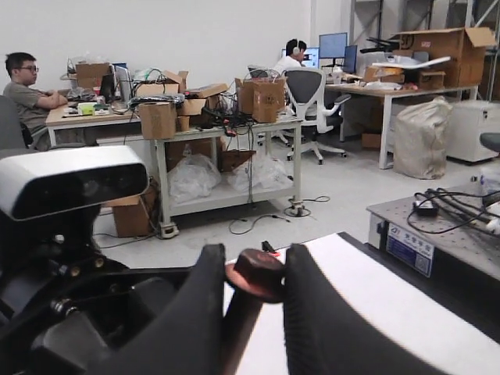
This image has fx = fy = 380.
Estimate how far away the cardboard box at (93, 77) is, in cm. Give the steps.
Actual span ≈ 20.1 cm
Endpoints: (93, 64), (94, 87)
Span in the image = √((94 − 93)² + (87 − 64)²) = 23 px
Depth = focal length × actual span / span in the image = 380 × 20.1 / 23 = 332.1 cm
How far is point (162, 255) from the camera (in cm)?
234.3
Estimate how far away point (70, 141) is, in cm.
282.1
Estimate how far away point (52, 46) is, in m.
3.535
